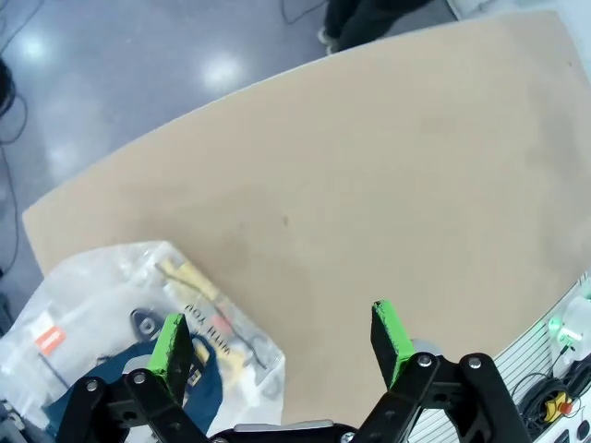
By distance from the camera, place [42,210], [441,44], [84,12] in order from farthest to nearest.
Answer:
[84,12], [441,44], [42,210]

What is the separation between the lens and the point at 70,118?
1.213 meters

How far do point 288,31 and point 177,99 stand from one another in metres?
0.554

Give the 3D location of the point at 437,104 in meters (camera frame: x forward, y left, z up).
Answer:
(0.476, -0.225, 0.193)

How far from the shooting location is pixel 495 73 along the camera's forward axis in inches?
19.26

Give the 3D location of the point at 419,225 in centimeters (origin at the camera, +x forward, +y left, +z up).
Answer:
(48.5, -18.8, 0.1)

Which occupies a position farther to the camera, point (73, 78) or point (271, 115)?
point (73, 78)

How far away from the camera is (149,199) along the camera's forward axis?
43.1 centimetres

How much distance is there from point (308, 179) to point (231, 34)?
112.8cm

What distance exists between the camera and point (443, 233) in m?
0.491

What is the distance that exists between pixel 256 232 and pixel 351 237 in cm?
13.4

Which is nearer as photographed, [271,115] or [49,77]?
[271,115]

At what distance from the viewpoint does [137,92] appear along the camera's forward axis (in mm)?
1229

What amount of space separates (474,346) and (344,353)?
25.0 cm

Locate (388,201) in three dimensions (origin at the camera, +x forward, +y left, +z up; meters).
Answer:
(0.475, -0.135, 0.036)

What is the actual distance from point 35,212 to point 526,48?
94.5 cm

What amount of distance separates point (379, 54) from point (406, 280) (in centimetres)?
35.0

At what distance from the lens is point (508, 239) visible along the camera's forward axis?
0.511 m

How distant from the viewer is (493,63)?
48.8cm

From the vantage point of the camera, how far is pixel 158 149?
0.429 m

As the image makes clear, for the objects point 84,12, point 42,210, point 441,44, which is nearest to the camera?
point 42,210

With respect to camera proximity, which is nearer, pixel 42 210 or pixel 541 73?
pixel 42 210

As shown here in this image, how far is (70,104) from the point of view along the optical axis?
1.208 meters
